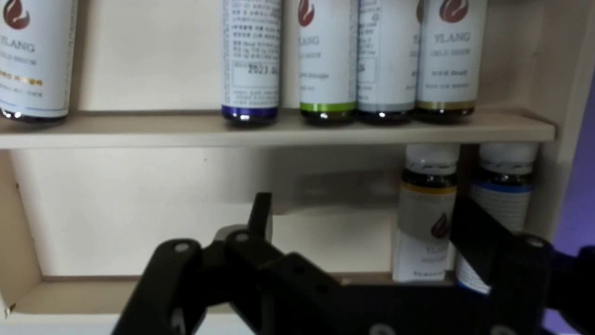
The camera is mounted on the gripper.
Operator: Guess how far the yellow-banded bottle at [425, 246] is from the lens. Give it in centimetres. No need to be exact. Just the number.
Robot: 15
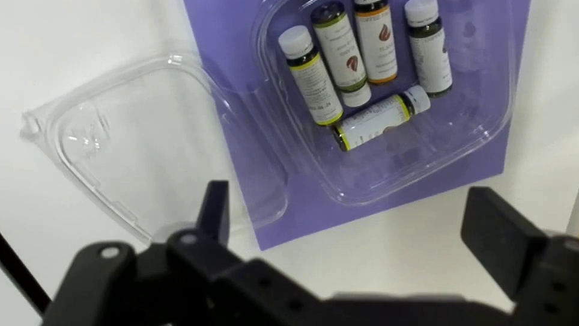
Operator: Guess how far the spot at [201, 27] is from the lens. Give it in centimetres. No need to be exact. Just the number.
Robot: 30
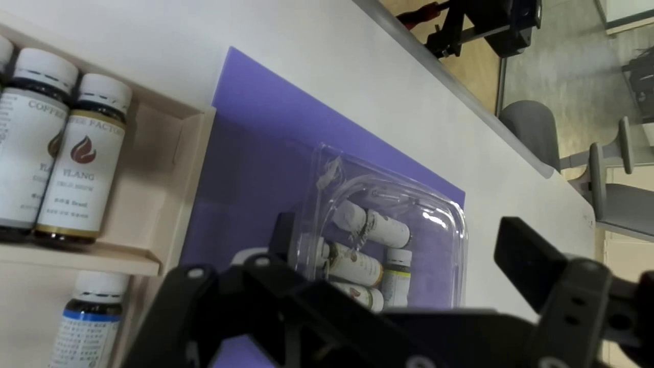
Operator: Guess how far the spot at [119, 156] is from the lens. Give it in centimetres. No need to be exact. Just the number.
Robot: 20
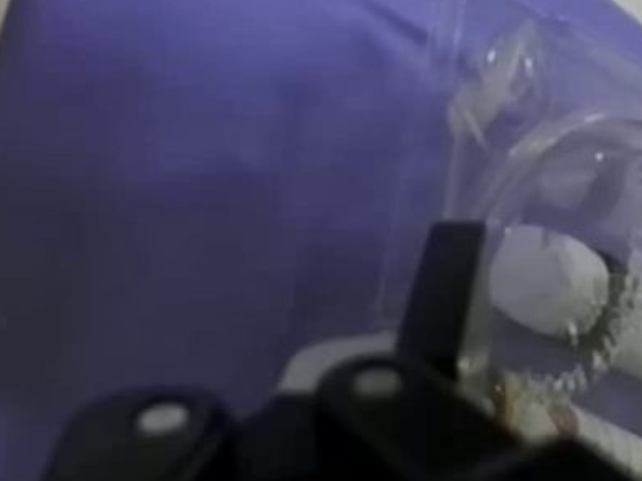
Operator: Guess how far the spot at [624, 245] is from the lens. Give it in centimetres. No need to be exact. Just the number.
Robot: 28
